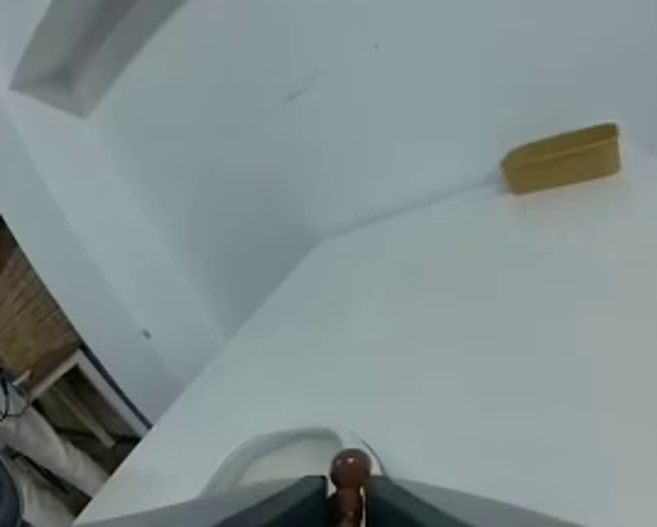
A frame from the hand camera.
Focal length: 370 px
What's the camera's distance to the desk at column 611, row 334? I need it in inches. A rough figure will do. The depth is 8 in.
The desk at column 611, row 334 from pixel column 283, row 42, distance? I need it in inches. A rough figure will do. Roughly 28 in in a straight line.
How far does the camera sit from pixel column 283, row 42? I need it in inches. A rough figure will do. Roughly 26 in from the viewpoint.
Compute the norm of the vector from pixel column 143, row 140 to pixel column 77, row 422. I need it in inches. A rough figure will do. It's about 91 in.
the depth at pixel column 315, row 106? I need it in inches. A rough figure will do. I'd estimate 27 in.
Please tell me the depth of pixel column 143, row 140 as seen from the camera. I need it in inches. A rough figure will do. It's 35 in away.
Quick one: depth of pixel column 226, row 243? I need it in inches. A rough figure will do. Estimated at 37 in.
